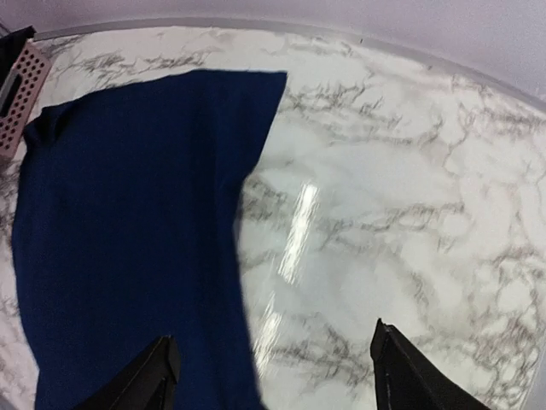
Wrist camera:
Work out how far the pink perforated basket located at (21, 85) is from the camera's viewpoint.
36.0 cm
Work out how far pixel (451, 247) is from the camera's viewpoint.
27.2 cm
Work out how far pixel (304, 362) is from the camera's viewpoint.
27.2 cm
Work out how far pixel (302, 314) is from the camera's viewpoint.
28.3 cm
